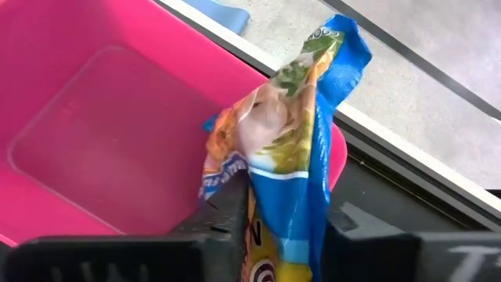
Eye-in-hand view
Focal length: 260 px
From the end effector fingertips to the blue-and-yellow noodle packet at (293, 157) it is 0.034 m.
